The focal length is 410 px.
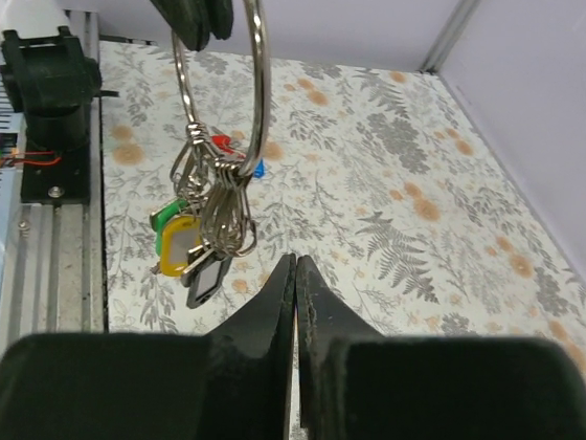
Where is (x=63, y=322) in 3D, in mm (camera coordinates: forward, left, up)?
(402, 224, -100)

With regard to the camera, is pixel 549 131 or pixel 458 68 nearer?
pixel 549 131

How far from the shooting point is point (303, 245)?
539 mm

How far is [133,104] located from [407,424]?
0.643m

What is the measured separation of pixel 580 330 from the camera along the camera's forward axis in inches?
23.54

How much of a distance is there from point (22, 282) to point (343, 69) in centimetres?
66.5

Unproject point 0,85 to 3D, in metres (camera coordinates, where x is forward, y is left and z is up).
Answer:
(0.546, 0.392, 0.180)

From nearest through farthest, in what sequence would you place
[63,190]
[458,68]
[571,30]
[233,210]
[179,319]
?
[233,210] < [179,319] < [63,190] < [571,30] < [458,68]

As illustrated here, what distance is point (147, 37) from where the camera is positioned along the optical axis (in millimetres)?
745

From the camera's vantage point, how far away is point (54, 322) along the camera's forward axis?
0.400 meters

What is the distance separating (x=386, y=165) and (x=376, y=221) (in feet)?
0.427

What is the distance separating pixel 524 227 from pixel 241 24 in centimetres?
64.2

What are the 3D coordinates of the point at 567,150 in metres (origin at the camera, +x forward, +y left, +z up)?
(0.696, -0.479, 0.121)

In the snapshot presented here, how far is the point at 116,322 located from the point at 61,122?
23.5 centimetres

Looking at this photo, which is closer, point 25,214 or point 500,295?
point 25,214

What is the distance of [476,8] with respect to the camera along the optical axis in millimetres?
849

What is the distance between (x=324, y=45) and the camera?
2.842 feet

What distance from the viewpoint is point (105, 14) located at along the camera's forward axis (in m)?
0.701

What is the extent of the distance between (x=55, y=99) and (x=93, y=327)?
23.5 cm

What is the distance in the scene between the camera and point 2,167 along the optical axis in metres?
0.479

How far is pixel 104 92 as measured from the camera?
555 mm

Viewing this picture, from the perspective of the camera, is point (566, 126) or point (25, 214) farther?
point (566, 126)

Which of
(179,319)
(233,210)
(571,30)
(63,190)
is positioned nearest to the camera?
(233,210)
